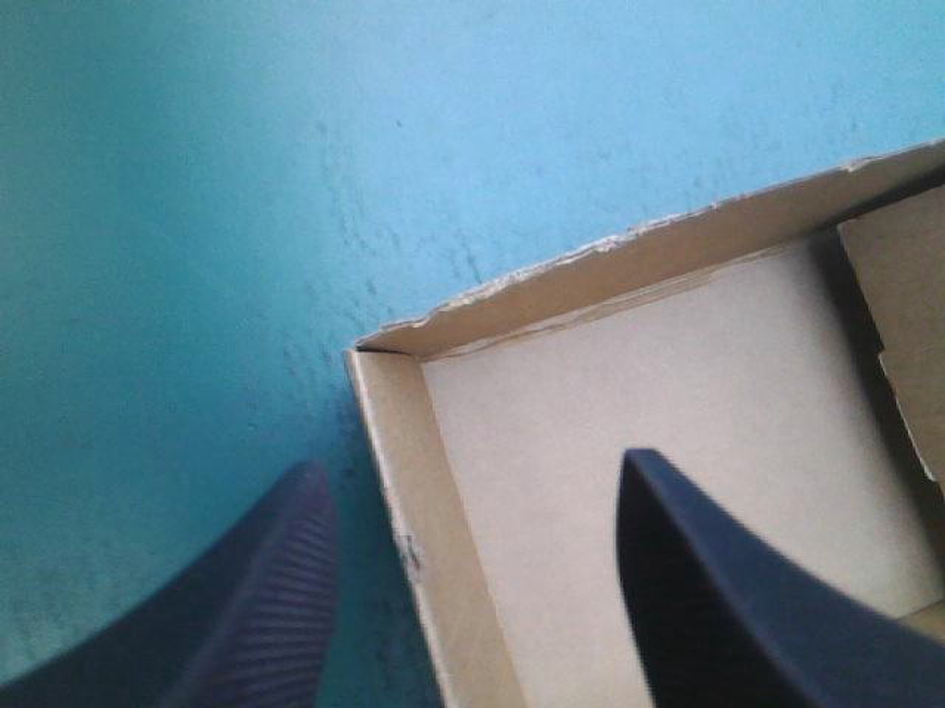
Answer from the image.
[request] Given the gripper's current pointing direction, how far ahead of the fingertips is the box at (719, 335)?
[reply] 214 mm ahead.
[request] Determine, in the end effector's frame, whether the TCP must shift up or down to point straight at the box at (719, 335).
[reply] It's down.
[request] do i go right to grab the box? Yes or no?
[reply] Yes.
